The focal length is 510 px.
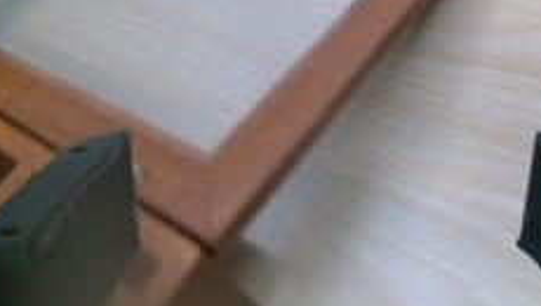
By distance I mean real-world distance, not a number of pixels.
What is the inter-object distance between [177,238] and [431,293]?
0.277 feet

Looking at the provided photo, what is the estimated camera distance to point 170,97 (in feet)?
0.748

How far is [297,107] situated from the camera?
0.161 metres

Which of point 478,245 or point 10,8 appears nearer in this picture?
point 478,245

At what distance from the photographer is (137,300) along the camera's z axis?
0.318ft

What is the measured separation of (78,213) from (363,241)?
0.109 m

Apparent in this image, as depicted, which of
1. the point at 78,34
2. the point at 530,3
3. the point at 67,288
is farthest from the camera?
the point at 78,34

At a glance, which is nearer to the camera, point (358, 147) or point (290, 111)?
point (290, 111)

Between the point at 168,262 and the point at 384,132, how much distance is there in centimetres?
10.8

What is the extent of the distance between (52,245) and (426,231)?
122 millimetres

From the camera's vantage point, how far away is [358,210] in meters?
0.173

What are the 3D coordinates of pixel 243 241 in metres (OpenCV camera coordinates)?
(-0.009, 0.030, 0.179)

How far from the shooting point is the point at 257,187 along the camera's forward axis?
0.139 meters

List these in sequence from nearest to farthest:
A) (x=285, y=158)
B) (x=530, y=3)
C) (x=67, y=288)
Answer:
(x=67, y=288) → (x=285, y=158) → (x=530, y=3)

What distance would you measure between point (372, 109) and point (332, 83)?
3.3cm

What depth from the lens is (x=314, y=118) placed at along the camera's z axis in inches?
6.06

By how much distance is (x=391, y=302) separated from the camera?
0.506ft

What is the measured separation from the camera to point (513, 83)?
181 millimetres

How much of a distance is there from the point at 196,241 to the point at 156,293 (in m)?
0.020

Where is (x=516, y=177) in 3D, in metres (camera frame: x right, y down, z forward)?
(0.079, 0.008, 0.162)

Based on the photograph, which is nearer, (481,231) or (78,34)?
(481,231)

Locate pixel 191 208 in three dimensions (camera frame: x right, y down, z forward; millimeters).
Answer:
(-20, 14, 131)

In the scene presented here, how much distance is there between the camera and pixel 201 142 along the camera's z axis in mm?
209
